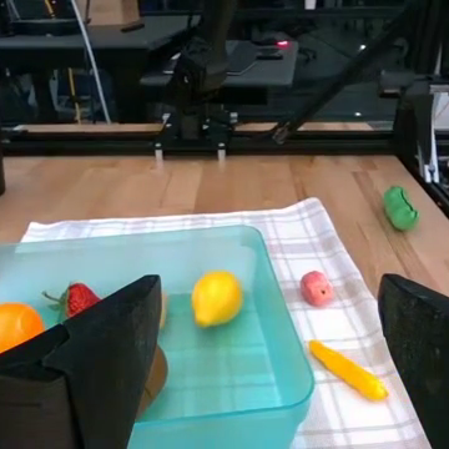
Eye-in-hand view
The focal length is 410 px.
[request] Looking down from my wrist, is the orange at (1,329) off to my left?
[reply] Yes
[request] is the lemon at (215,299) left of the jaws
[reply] Yes
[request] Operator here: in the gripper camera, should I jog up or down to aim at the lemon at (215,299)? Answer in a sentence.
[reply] In the camera picture, the vertical way to aim at the lemon at (215,299) is down.
